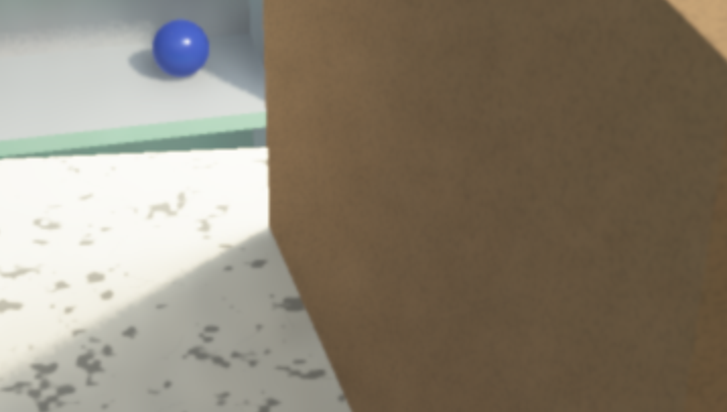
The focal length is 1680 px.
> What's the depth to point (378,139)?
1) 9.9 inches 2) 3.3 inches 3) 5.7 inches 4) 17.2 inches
4)
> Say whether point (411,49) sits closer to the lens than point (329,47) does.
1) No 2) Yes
2)
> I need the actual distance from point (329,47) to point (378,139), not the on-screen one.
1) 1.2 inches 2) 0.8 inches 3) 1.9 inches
3)
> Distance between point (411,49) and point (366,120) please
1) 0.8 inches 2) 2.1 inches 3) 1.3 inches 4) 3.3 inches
2)
